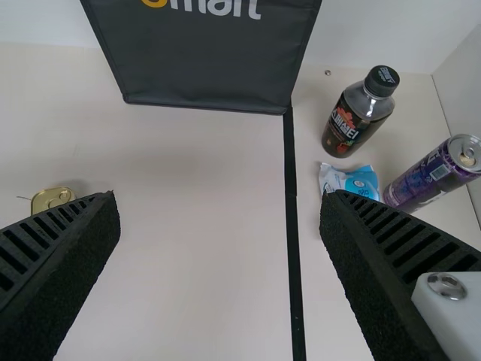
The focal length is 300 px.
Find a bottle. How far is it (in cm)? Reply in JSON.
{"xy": [358, 112], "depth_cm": 40.9}
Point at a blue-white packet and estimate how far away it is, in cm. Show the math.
Pixel: (350, 181)
Opposite edges: (319, 179), (378, 183)
Span in pixels = √((378 - 319)² + (183 - 179)²) = 59 px
True span ≈ 8.7 cm
Distance from the camera = focal length · true span / span in pixels = 300 · 8.7 / 59 = 44.2 cm
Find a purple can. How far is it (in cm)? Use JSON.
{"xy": [432, 177], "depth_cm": 37.9}
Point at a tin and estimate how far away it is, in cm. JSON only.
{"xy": [51, 198], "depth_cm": 39.7}
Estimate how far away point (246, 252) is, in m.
0.432
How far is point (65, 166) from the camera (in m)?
0.469
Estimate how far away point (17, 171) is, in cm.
46.1
